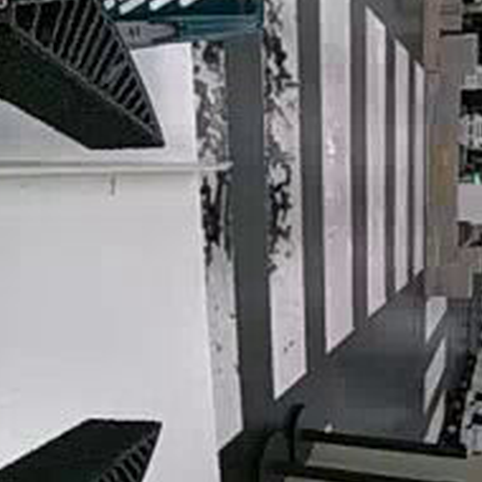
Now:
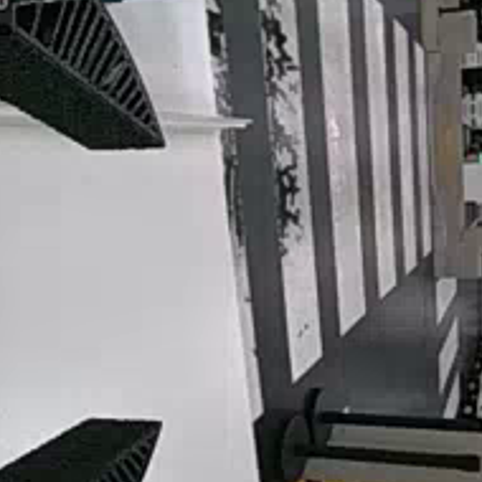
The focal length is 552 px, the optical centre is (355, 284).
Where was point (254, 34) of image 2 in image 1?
[255, 50]
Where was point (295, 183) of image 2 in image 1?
[288, 200]
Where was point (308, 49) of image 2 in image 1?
[308, 67]
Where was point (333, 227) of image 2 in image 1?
[324, 244]
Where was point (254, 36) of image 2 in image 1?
[255, 53]
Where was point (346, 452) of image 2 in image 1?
[324, 473]
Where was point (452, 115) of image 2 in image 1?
[449, 135]
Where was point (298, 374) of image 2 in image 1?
[281, 390]
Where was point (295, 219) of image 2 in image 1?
[286, 235]
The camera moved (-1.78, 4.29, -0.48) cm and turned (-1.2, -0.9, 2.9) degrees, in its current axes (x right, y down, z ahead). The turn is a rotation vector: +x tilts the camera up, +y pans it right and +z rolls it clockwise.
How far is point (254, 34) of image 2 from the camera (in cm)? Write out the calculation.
In image 1: (255, 50)
Lens distortion: small
With the camera's turn undone = (255, 50) rotated by (1.2, 0.9, -2.9) degrees = (251, 42)
Shift in y = 42 - 34 = 8 px, too small to triangulate
Estimated depth: about 228.4 cm
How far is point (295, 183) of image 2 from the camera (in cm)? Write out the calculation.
In image 1: (288, 200)
Lens distortion: small
With the camera's turn undone = (288, 200) rotated by (1.2, 0.9, -2.9) degrees = (292, 192)
Shift in y = 192 - 183 = 9 px, too small to triangulate
Estimated depth: about 270.8 cm
